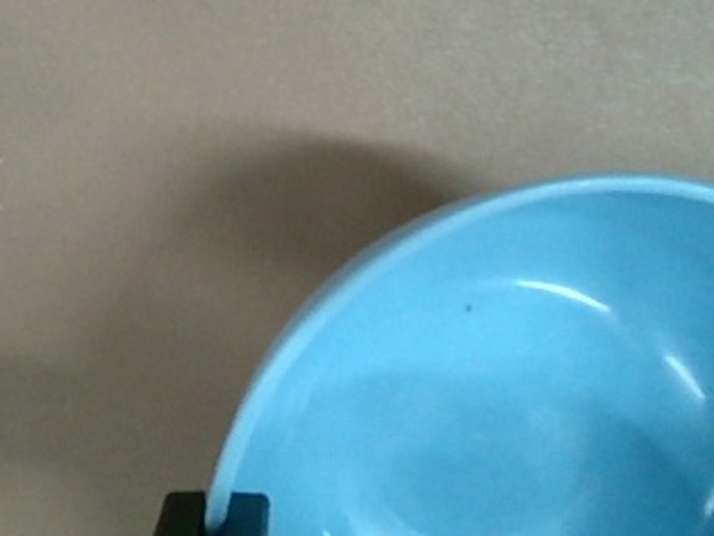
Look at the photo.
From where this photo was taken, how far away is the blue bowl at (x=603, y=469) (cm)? 19.9
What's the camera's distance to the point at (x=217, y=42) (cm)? 19.9
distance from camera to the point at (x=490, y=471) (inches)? 7.8
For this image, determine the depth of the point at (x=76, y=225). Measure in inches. 8.0
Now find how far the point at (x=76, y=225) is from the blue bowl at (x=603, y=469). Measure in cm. 13.1
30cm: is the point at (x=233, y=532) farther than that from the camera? No.
